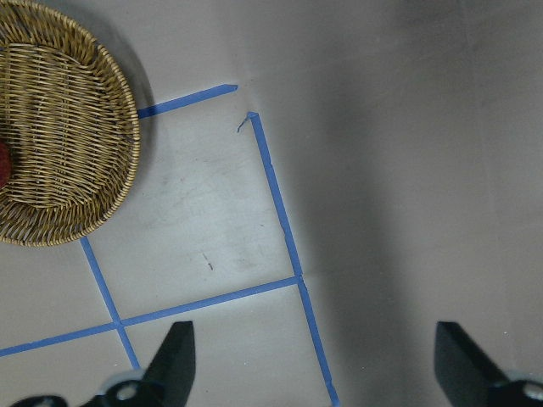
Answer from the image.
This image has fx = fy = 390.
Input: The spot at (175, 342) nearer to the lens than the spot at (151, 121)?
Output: yes
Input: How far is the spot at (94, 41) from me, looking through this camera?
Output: roughly 39 cm
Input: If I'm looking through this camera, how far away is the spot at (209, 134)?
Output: roughly 44 cm
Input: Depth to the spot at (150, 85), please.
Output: roughly 43 cm
